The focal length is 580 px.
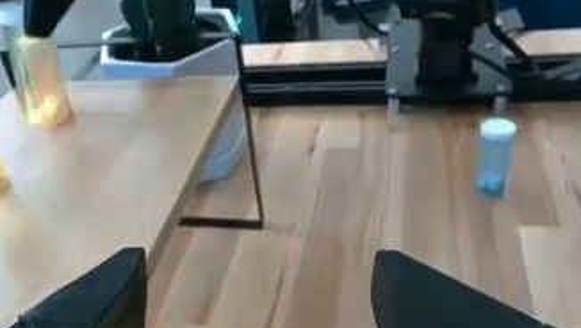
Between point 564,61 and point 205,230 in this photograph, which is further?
point 564,61

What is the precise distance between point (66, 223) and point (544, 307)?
1.051 ft

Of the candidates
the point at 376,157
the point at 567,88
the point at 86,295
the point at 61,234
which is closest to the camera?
the point at 86,295

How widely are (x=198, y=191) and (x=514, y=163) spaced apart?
0.294m

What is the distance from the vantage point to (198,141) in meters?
0.356

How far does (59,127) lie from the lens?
0.390 meters

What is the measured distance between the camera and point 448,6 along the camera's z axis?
0.598 metres

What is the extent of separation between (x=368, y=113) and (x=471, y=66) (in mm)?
118

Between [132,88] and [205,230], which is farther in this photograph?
[205,230]

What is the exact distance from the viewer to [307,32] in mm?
2605

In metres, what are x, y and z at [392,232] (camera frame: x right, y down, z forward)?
(0.082, 0.057, 0.489)

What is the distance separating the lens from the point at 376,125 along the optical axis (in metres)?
0.633

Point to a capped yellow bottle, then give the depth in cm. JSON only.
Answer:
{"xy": [38, 79], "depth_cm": 37.6}

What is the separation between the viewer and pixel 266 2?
2.059 m

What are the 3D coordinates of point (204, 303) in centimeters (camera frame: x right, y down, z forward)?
(-6.8, 10.8, 44.0)

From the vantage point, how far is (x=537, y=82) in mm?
629

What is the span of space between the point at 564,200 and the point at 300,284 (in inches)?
9.12

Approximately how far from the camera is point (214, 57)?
0.499 metres
